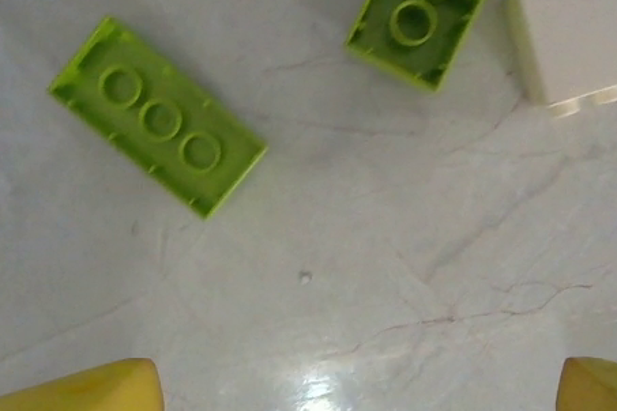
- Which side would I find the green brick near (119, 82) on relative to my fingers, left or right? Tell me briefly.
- It's left for the green brick near (119, 82).
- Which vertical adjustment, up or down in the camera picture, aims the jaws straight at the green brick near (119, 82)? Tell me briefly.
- In the picture, up.
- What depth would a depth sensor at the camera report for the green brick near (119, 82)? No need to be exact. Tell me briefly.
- That's 17 cm.
